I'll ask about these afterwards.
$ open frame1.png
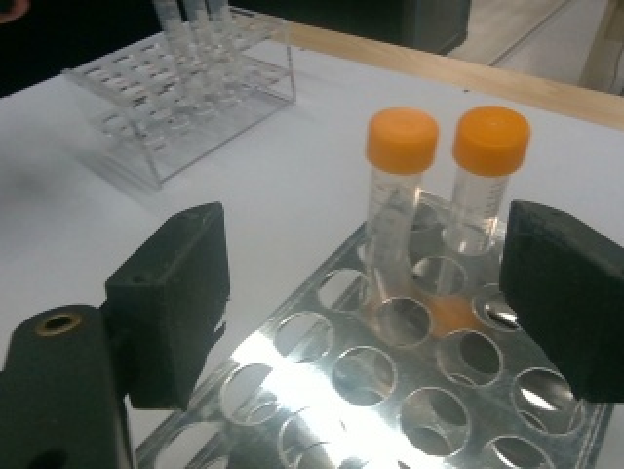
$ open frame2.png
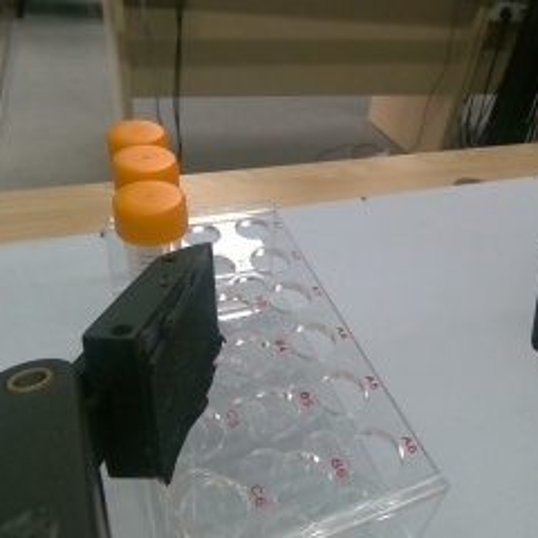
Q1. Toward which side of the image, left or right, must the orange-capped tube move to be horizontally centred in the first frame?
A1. left

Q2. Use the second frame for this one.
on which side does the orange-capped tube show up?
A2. left

